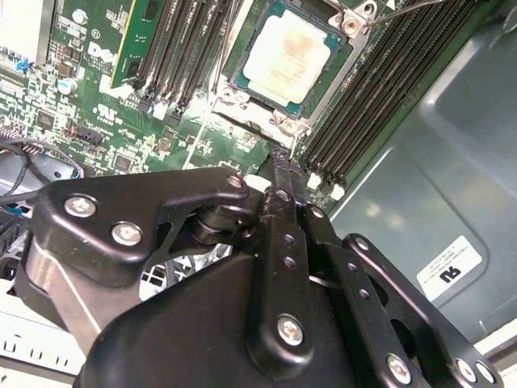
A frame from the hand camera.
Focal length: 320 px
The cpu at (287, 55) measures 4.4cm across.
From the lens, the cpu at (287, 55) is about 19.1cm away.
